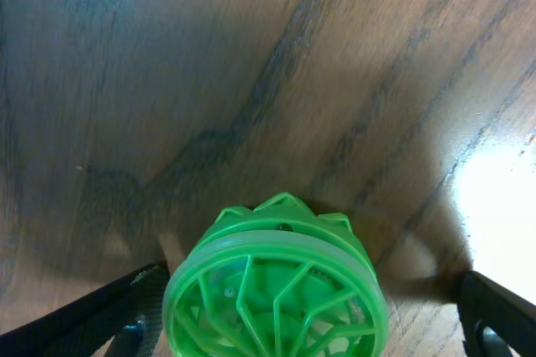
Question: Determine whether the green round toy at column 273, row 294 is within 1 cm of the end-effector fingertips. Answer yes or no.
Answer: No.

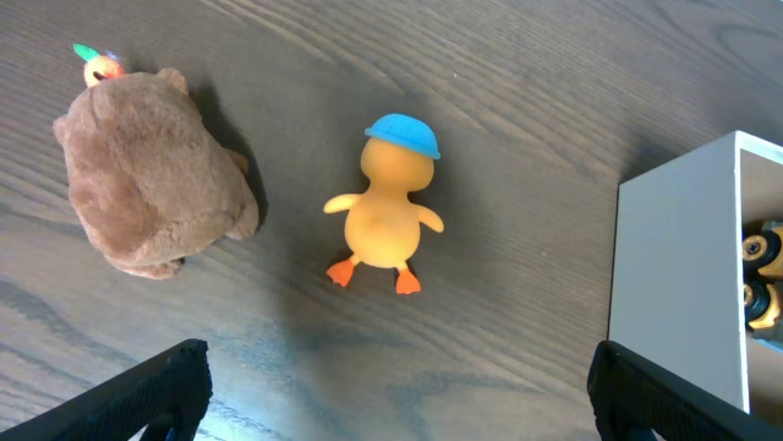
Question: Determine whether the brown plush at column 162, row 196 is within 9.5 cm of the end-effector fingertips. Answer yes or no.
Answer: No.

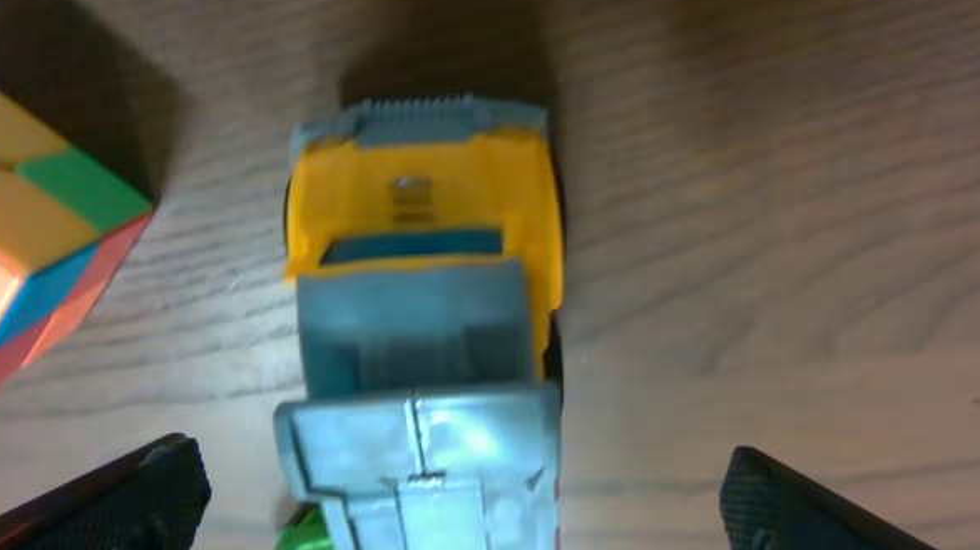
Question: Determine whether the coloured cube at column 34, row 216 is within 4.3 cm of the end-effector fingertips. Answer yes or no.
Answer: No.

